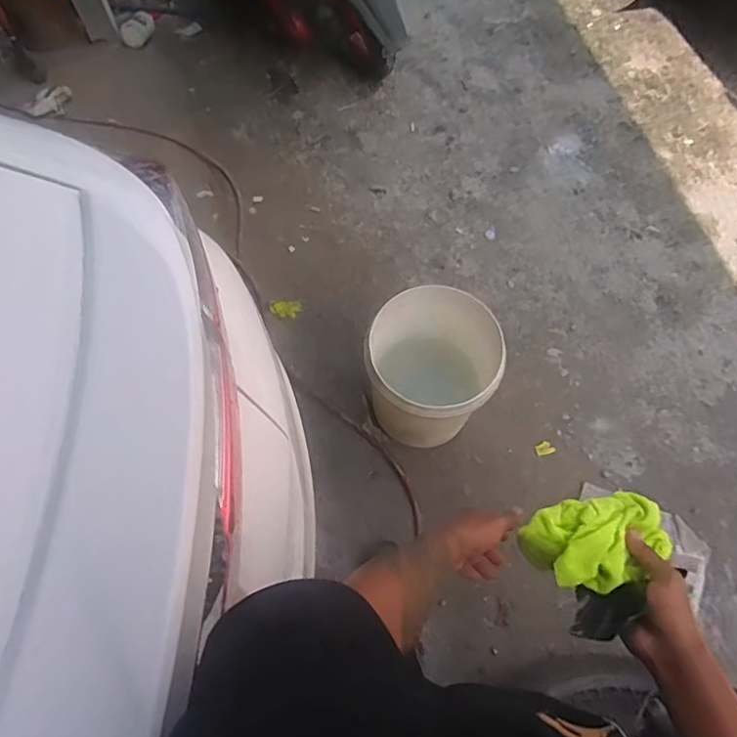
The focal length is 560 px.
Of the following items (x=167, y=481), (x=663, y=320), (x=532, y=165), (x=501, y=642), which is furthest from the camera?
(x=532, y=165)

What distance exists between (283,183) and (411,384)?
0.878 meters

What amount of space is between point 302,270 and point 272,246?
130 millimetres

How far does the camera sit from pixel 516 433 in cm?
157.5

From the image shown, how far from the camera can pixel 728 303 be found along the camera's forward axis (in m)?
1.748

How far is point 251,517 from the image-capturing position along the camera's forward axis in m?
0.630

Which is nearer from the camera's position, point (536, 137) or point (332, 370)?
point (332, 370)

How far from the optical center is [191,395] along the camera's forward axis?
0.350m

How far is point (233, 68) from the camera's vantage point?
2.064 m

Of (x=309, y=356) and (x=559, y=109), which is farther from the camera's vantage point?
(x=559, y=109)

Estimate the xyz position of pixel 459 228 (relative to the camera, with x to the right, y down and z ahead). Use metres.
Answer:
(0.298, -0.462, 1.847)

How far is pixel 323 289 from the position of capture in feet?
5.793

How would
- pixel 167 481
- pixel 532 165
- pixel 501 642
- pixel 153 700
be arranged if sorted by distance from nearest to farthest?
pixel 153 700 < pixel 167 481 < pixel 501 642 < pixel 532 165

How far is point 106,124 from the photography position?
192.5cm

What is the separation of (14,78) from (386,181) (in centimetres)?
137.5

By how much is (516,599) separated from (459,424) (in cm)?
45.3

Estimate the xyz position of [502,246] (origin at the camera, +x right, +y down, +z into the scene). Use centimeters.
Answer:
(43.4, -39.5, 182.6)

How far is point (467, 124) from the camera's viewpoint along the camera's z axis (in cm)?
203.4

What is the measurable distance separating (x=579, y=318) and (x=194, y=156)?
1.408 m

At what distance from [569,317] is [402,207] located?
641mm

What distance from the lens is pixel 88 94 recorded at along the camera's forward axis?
1.953 metres

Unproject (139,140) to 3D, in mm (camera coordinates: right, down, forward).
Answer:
(-809, -802, 1927)
